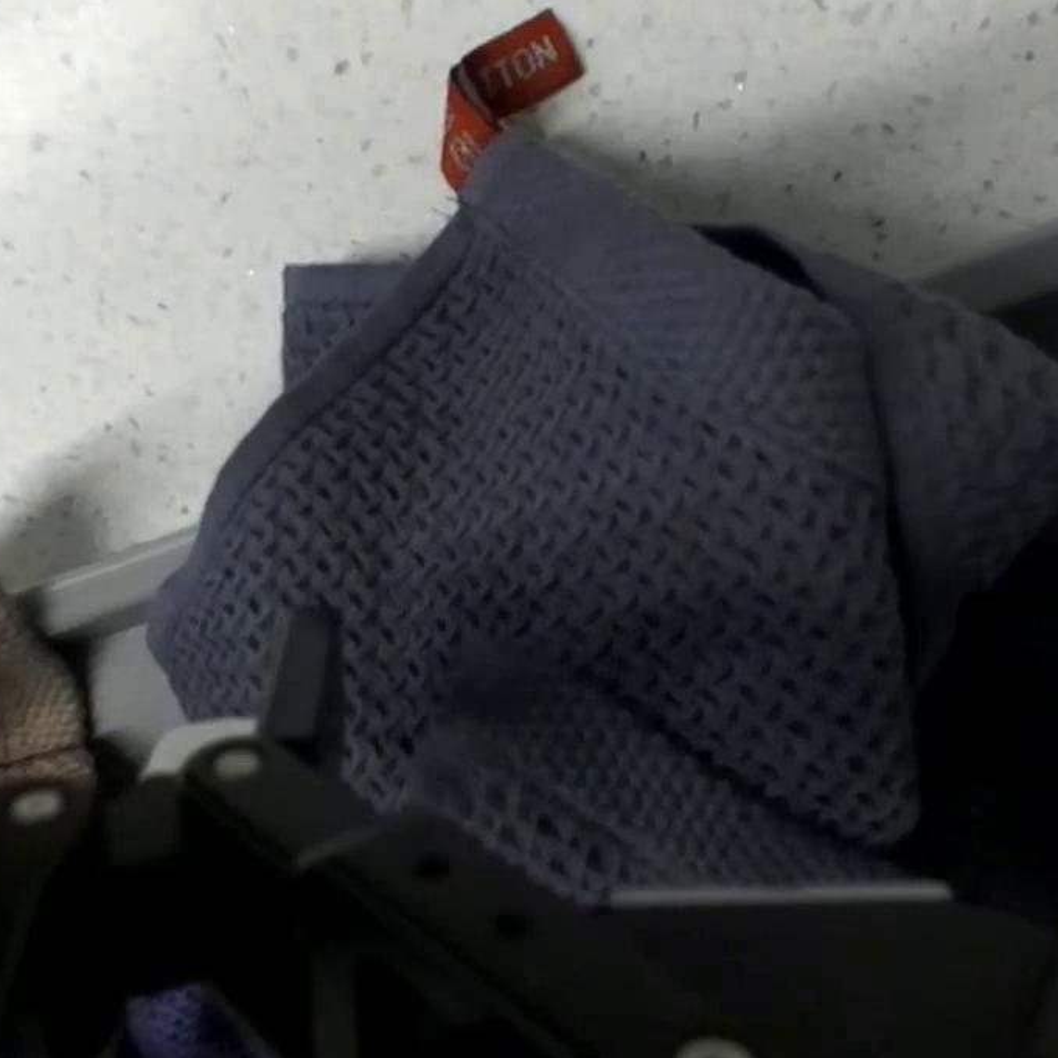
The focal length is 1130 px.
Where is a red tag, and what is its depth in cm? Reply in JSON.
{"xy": [524, 67], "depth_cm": 20.7}
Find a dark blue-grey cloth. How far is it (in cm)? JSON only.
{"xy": [597, 482], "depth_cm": 16.2}
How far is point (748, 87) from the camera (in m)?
0.206
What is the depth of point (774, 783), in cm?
15.3
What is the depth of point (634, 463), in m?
0.158
